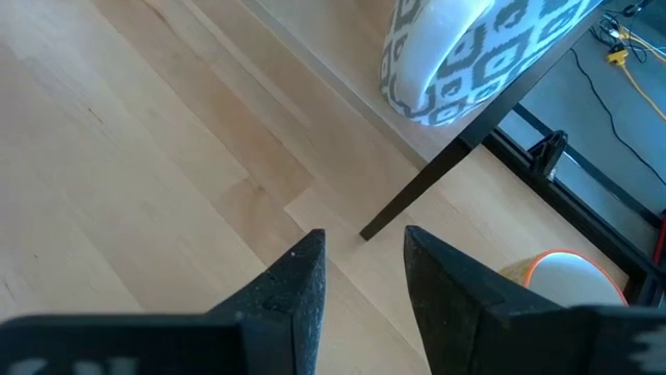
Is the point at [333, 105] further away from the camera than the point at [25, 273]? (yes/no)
yes
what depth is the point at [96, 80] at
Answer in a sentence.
The camera is 13.4 inches from the point at [96, 80].
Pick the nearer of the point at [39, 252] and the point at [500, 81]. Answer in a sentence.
The point at [500, 81] is closest.
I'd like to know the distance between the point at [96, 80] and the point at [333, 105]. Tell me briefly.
Best guess: 9.7 inches.
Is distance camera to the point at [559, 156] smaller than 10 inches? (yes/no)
no
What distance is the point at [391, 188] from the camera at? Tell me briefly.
Estimated at 14.3 inches.
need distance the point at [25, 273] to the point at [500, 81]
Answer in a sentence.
I'd say 14.0 inches.
